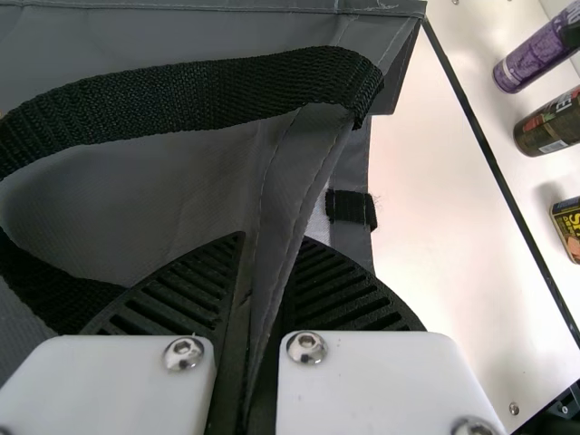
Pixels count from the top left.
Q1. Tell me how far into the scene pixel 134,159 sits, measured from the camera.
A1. 0.183 m

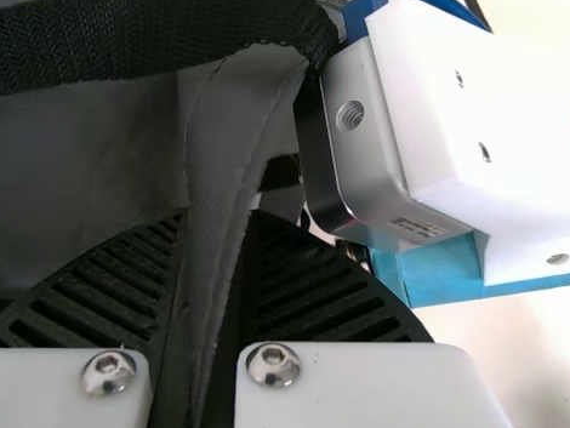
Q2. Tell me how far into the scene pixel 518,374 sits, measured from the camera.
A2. 0.446 m

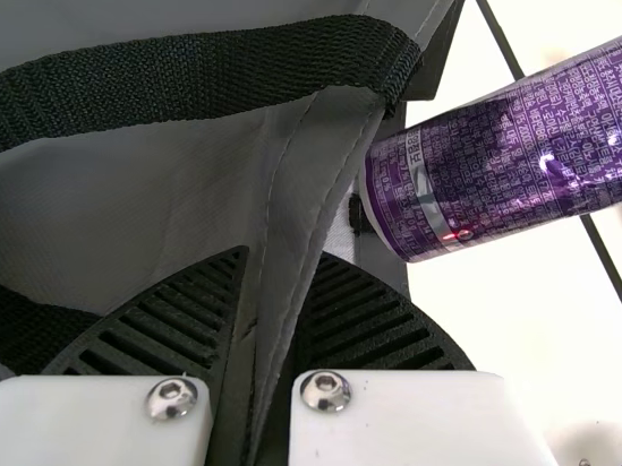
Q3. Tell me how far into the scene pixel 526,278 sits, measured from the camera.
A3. 0.450 m

